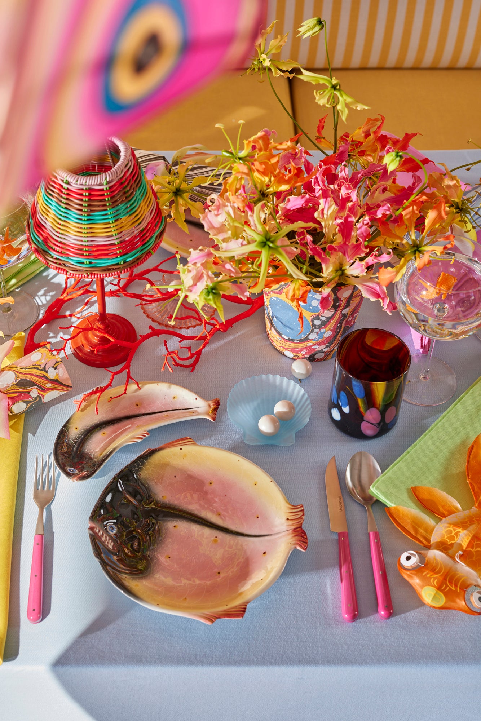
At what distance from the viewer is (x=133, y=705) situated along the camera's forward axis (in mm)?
648

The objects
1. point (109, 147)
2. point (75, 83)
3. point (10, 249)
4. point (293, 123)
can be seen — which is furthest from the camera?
point (293, 123)

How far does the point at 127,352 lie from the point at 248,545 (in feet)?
1.13

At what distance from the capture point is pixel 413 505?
0.75 m

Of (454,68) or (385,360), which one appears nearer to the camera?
(385,360)

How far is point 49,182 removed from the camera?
674mm

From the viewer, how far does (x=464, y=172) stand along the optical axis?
3.96ft

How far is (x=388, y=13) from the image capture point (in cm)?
203

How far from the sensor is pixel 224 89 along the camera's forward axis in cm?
197

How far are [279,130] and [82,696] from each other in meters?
1.60

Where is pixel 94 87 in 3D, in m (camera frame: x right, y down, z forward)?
(-0.15, -0.28, 0.62)

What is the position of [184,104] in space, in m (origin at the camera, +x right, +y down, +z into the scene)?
(-0.17, -0.79, 1.89)

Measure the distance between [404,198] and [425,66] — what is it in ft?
5.71

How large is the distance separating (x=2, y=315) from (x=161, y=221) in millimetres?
344

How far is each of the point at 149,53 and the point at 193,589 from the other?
2.02 feet

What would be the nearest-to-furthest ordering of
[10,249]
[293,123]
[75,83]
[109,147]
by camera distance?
1. [75,83]
2. [109,147]
3. [10,249]
4. [293,123]

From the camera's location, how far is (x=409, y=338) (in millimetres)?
963

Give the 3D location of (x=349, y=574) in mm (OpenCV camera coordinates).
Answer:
(126, 246, 700)

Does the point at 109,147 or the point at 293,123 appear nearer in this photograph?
the point at 109,147

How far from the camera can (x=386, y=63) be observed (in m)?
2.12

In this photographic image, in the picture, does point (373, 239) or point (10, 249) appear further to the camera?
point (10, 249)

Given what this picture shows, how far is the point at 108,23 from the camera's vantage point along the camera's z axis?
653 mm

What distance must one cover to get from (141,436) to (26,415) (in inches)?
6.7
